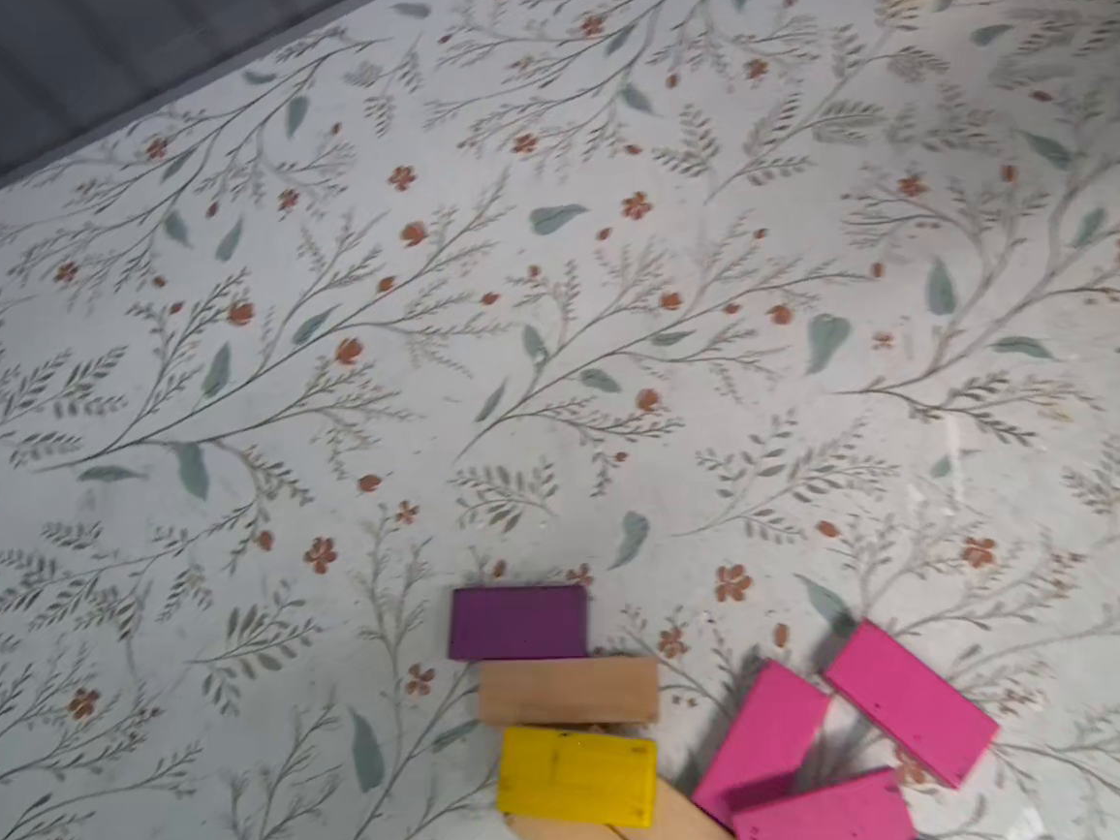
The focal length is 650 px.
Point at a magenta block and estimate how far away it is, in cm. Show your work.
Pixel: (880, 675)
Opposite edges: (887, 732), (935, 673)
Apparent span = sqrt((935 - 887)**2 + (732 - 673)**2) = 76 px
Actual span ~ 2.8 cm
Distance from the camera = focal length * actual span / apparent span = 650 * 2.8 / 76 = 23.9 cm
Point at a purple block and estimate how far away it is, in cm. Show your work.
Pixel: (512, 623)
Opposite edges: (451, 624), (586, 621)
Apparent span = sqrt((586 - 451)**2 + (624 - 621)**2) = 135 px
Actual span ~ 5.9 cm
Distance from the camera = focal length * actual span / apparent span = 650 * 5.9 / 135 = 28.4 cm
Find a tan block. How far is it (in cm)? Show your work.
Pixel: (563, 692)
Opposite edges: (478, 692), (657, 689)
Apparent span = sqrt((657 - 478)**2 + (692 - 689)**2) = 179 px
Actual span ~ 7.4 cm
Distance from the camera = focal length * actual span / apparent span = 650 * 7.4 / 179 = 26.9 cm
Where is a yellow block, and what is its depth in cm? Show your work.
Pixel: (570, 777)
Opposite edges: (500, 768), (655, 785)
Apparent span = sqrt((655 - 500)**2 + (785 - 768)**2) = 156 px
Actual span ~ 5.9 cm
Distance from the camera = focal length * actual span / apparent span = 650 * 5.9 / 156 = 24.6 cm
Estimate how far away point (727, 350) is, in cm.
32.0
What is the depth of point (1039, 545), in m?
0.273
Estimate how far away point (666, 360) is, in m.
0.322
